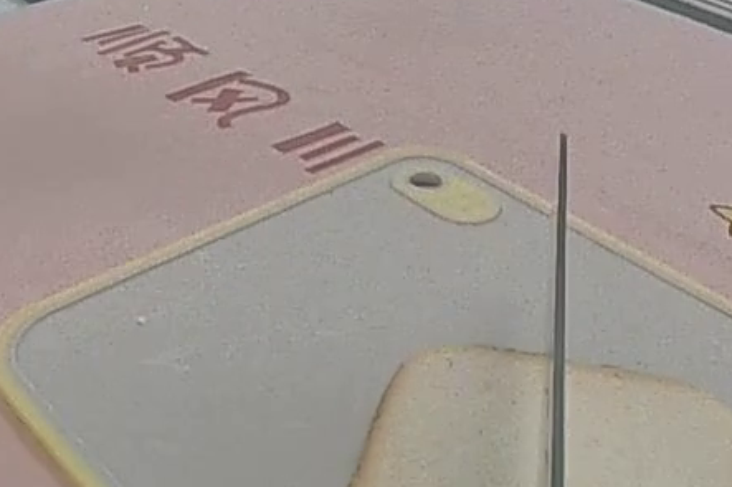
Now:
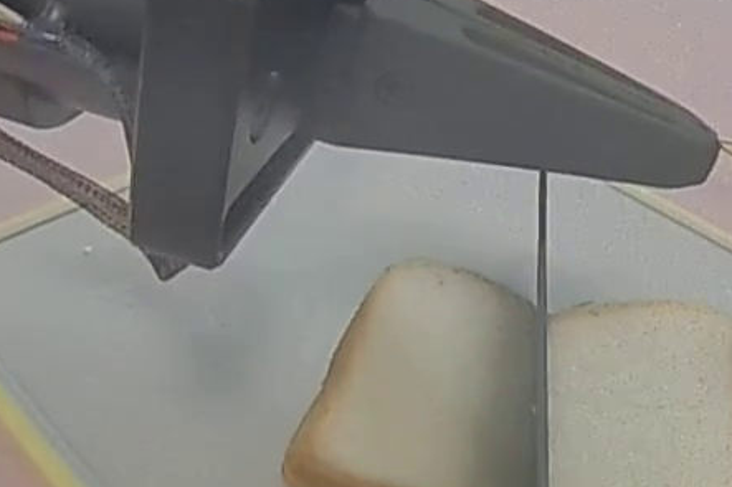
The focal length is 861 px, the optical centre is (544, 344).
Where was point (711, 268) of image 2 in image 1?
[705, 329]
